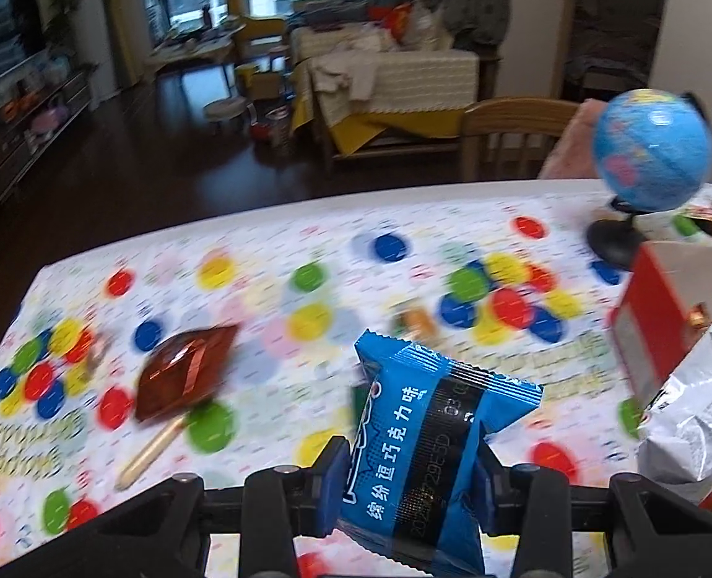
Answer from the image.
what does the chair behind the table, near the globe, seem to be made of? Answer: it seems to be made of wood.
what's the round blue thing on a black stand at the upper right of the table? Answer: it's a small globe.
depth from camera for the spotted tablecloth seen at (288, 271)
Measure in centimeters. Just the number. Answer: 50
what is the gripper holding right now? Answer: it's holding a blue snack packet with white chinese writing on it.
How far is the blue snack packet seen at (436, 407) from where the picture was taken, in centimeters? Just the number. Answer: 13
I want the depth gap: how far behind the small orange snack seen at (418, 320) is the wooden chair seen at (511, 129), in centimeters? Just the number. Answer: 46
